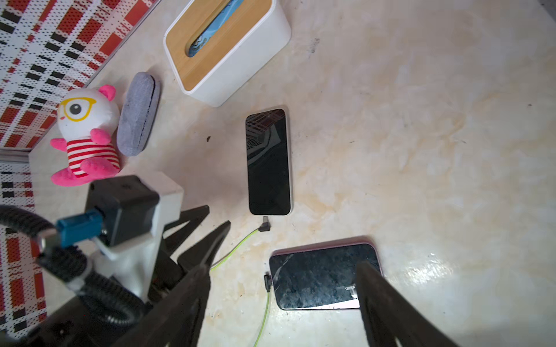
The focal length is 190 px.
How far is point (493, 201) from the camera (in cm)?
20.4
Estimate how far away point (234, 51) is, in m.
0.27
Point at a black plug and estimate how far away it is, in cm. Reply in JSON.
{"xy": [265, 227], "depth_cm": 29.5}
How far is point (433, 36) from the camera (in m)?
0.23
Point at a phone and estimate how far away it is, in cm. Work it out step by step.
Pixel: (265, 124)
Edges: (265, 111), (271, 214)
Apparent span = sqrt((271 - 265)^2 + (214 - 111)^2) = 103 px
Actual span: about 14.8 cm
Distance = focal length * actual span / apparent span = 190 * 14.8 / 103 = 27.3 cm
